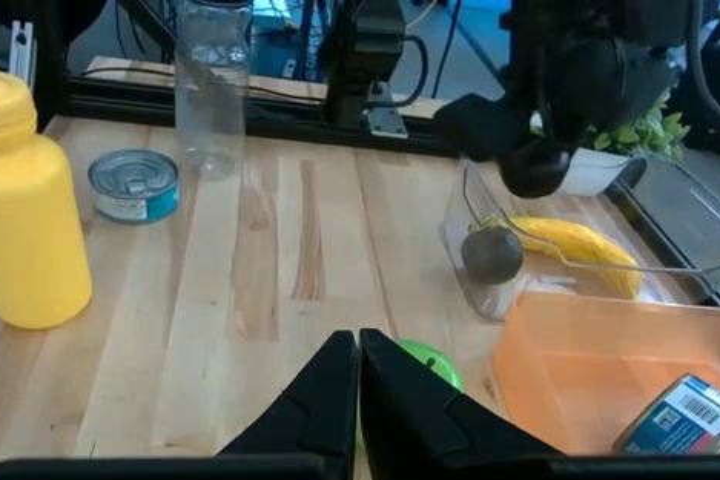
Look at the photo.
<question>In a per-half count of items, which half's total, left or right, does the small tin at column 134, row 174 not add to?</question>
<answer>Right.</answer>
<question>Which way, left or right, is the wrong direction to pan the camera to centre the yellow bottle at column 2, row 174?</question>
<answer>Right.</answer>
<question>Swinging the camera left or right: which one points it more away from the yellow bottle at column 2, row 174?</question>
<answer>Right.</answer>
